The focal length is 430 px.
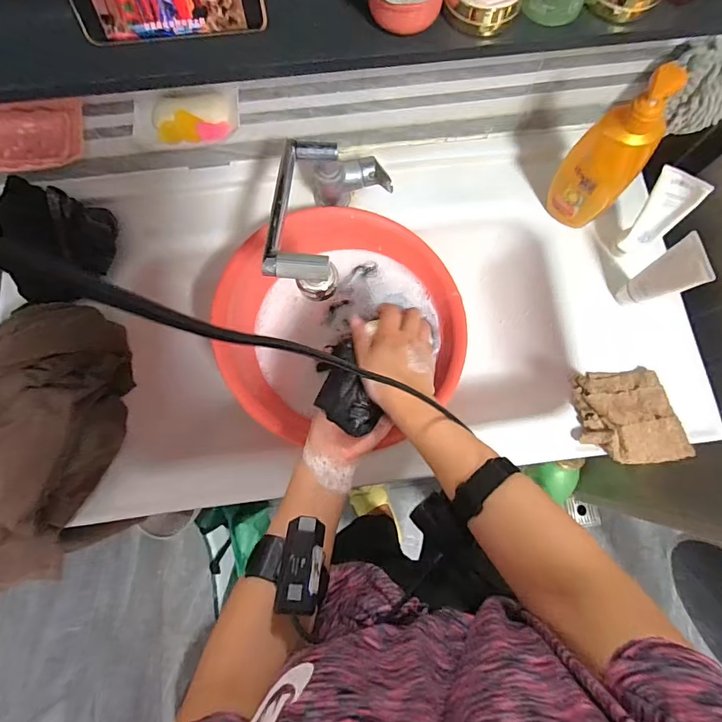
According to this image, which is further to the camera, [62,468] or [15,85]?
[62,468]

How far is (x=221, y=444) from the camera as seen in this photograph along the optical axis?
2.601ft

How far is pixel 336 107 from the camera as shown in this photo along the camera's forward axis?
22.78 inches

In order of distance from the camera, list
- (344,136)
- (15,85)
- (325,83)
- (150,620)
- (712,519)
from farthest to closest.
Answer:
1. (150,620)
2. (712,519)
3. (344,136)
4. (325,83)
5. (15,85)

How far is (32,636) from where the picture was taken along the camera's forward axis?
961 mm

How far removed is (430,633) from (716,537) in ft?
2.565

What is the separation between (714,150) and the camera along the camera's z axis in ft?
1.962

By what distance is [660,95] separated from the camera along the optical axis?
1.365 feet

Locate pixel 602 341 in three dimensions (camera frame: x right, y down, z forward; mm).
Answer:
(365, -32, 637)

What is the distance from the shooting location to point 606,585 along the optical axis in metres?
0.324

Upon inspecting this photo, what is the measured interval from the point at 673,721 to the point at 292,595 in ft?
0.841

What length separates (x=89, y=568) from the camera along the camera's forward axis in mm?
1126

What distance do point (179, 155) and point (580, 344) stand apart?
67.7 centimetres

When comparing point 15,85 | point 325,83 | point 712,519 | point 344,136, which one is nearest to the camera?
point 15,85

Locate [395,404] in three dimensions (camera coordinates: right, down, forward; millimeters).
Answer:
(37, 42, 452)

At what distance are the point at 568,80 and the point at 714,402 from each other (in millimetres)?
487

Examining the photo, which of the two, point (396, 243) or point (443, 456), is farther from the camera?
point (396, 243)

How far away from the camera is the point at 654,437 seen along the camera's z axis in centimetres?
57.7

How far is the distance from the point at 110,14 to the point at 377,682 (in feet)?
1.938

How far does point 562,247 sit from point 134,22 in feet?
1.999

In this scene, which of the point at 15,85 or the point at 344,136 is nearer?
the point at 15,85

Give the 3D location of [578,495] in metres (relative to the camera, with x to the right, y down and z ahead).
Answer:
(0.633, 0.383, 1.269)

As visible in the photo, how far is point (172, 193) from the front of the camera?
2.310ft
